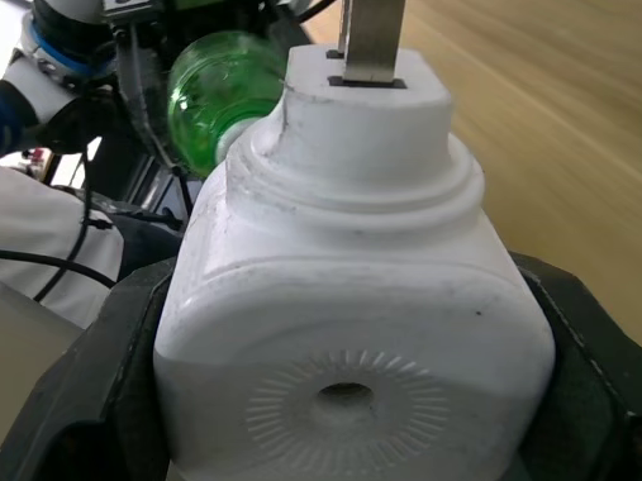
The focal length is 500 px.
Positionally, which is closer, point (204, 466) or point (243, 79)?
point (204, 466)

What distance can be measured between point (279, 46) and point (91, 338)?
0.145 meters

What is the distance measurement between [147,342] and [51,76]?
1.011 ft

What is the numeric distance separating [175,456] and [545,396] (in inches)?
2.19

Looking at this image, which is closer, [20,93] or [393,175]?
[393,175]

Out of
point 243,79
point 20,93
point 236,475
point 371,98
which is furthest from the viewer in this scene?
point 20,93

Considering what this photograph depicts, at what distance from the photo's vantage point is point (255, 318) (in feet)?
0.199

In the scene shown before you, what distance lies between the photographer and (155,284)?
78mm

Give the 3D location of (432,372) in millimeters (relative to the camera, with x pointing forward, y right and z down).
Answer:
(69, 15, 18)

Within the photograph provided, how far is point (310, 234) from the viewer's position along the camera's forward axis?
0.210 feet

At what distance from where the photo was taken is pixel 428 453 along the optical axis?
8.0 centimetres

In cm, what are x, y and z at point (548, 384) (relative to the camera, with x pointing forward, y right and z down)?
(7.2, 3.2, 2.0)

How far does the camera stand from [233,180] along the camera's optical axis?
6.8 cm

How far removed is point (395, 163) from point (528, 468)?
53mm

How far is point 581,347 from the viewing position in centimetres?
6.6

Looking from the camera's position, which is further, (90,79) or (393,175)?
(90,79)

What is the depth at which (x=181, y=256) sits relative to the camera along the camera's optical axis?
7.5 cm

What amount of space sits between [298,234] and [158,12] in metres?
0.146

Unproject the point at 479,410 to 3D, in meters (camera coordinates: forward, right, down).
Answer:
(0.073, 0.022, 0.024)

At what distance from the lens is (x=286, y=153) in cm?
6.4

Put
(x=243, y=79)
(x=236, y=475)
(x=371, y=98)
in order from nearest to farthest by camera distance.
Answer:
(x=371, y=98)
(x=236, y=475)
(x=243, y=79)

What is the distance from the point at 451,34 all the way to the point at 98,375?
0.385 meters

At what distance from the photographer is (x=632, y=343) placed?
0.066 meters
